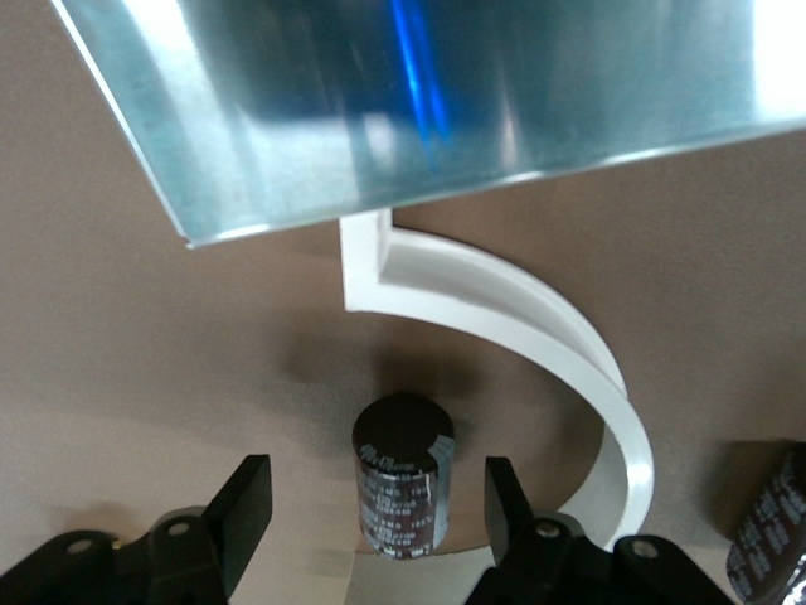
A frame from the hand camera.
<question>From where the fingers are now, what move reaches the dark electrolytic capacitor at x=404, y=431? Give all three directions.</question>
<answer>0.4in to the right / 1.1in up / 0.8in back</answer>
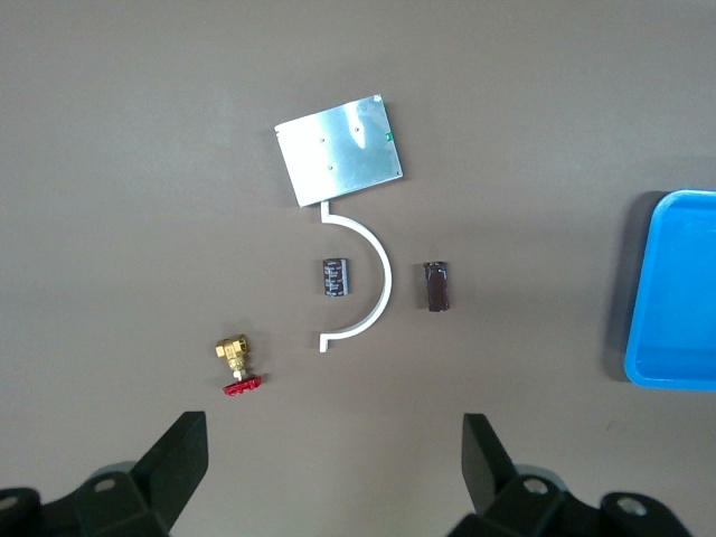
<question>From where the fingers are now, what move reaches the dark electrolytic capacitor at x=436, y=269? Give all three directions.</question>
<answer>4.2in to the right / 1.3in up / 15.5in forward</answer>
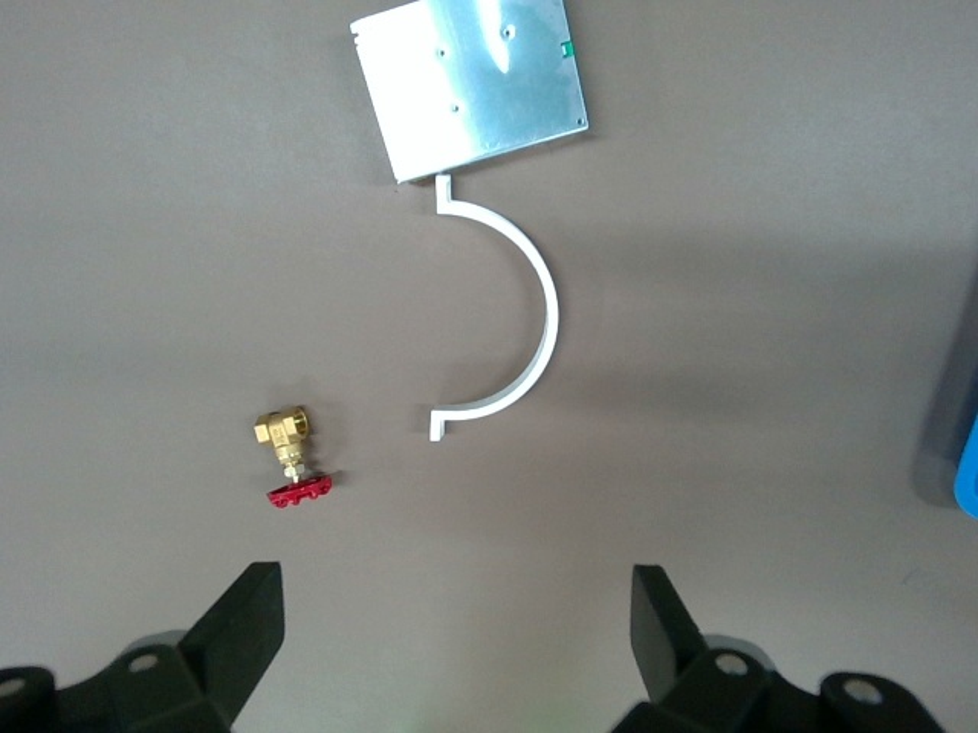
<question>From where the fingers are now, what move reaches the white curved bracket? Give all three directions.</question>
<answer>0.8in to the right / 0.8in up / 11.3in forward</answer>
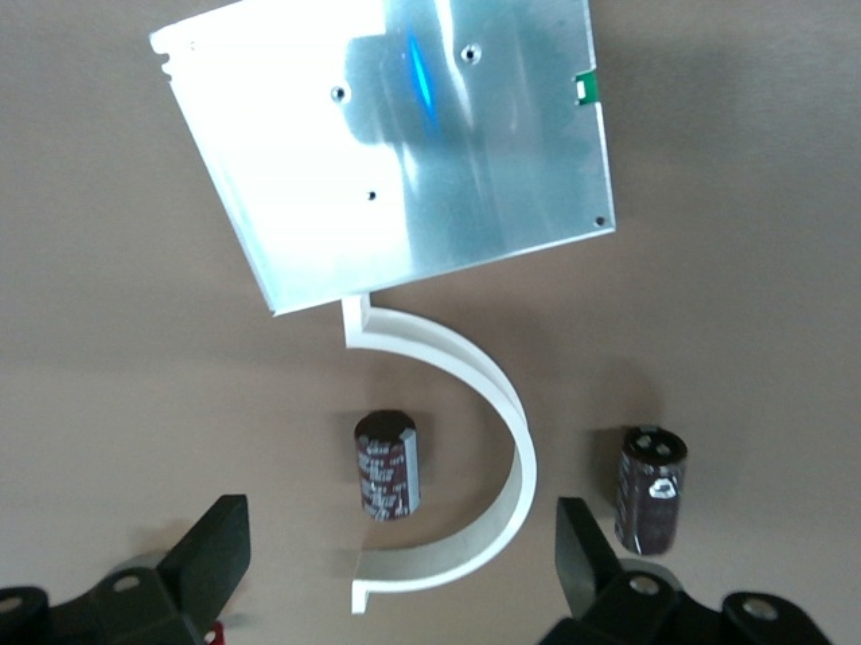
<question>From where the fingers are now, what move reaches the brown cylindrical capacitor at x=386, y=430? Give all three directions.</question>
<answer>0.5in to the left / 0.2in up / 3.3in forward</answer>
